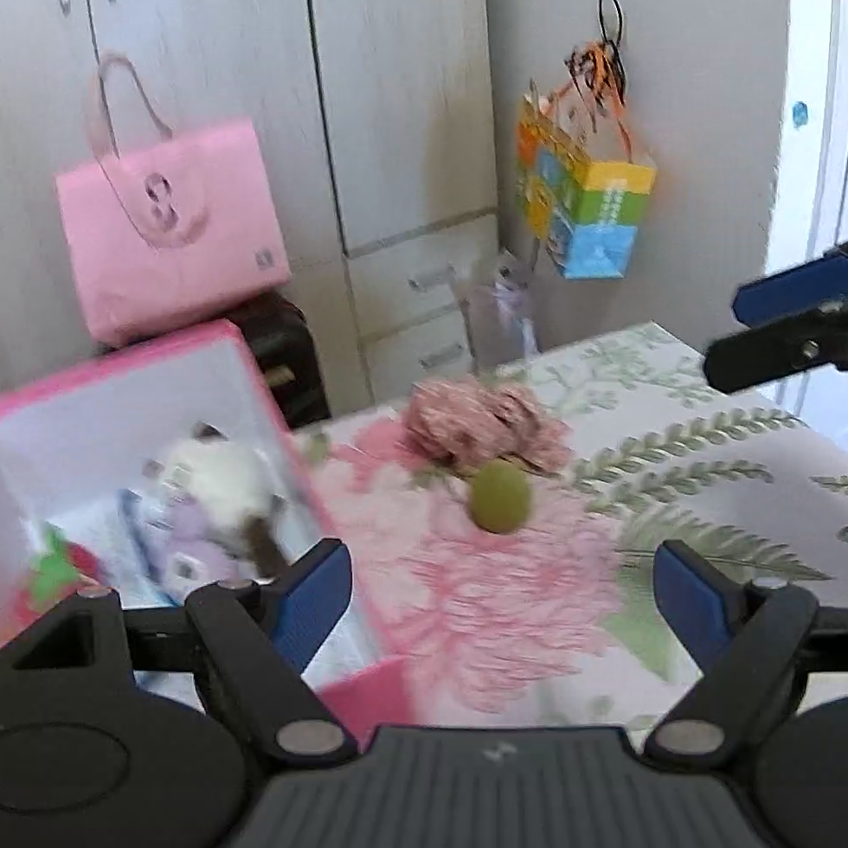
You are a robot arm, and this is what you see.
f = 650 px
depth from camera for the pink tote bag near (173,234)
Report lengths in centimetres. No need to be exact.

The range from the camera to the pink tote bag near (173,234) is 82 centimetres.

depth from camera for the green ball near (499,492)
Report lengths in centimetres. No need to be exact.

The range from the camera to the green ball near (499,492) is 39 centimetres.

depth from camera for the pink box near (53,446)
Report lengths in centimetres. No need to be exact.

The range from the camera to the pink box near (53,446) is 37 centimetres.

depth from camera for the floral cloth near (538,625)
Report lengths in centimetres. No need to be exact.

The range from the camera to the floral cloth near (538,625) is 34 centimetres.

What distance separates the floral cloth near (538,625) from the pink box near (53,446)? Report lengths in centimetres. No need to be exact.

Taking depth into account, the floral cloth near (538,625) and the pink box near (53,446) are 34 centimetres apart.

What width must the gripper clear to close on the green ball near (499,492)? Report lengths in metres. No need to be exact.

Side to side, the width of the green ball near (499,492) is about 0.04 metres.

